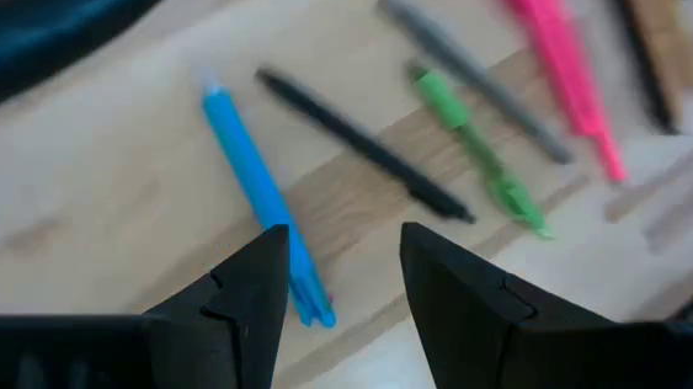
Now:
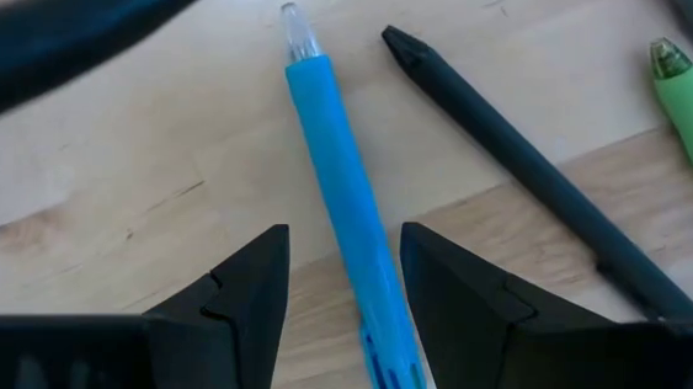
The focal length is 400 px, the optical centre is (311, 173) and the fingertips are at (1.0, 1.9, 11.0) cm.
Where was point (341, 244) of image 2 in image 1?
[256, 213]
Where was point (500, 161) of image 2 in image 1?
[339, 138]
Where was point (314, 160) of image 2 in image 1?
[229, 157]
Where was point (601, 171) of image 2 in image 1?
[400, 134]
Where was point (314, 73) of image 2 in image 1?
[220, 103]
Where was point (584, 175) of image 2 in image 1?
[391, 137]
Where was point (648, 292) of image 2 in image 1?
[441, 203]
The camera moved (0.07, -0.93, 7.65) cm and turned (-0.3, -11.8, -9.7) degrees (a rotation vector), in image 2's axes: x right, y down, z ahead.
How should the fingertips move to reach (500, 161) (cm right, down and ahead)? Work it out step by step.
In image 1: (339, 138)
Lens distortion: small
Without the rotation = (339, 138) rotated by (0.3, 11.8, 9.7) degrees = (430, 147)
Shift in x = 430 - 500 = -70 px
Pixels from centre = 430 - 311 = 119 px
Depth = (focal length × move right - pixels from centre × move ahead) / shift = (400 × 0.07 - 119 × 7.65) / (-70) = (28 - 910.35) / (-70) = -882.35 / (-70) = 12.6 cm
Right of the camera = (x - centre x) × depth / focal length = (500 - 311) × 12.6 / 400 = 6.0 cm
Down from the camera = (y - centre y) × depth / focal length = (161 - 173) × 12.6 / 400 = -0.4 cm
From the fingertips = (right, down, depth) - fingertips = (6.0, -0.4, 12.6) - (1.0, 1.9, 11.0) = (5.0, -2.3, 1.6) cm
Between the fingers? no
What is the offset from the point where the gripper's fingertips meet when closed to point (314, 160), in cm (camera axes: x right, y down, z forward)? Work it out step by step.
In image 1: (229, 157)
Lens distortion: small, but the point shifts too little to triangulate reliably
Depth by eye ≈ 11.7 cm
Right of the camera = (x - centre x) × depth / focal length = (314 - 311) × 11.7 / 400 = 0.1 cm
Down from the camera = (y - centre y) × depth / focal length = (160 - 173) × 11.7 / 400 = -0.4 cm
From the fingertips = (right, down, depth) - fingertips = (0.1, -0.4, 11.7) - (1.0, 1.9, 11.0) = (-0.9, -2.3, 0.7) cm
Between the fingers? no
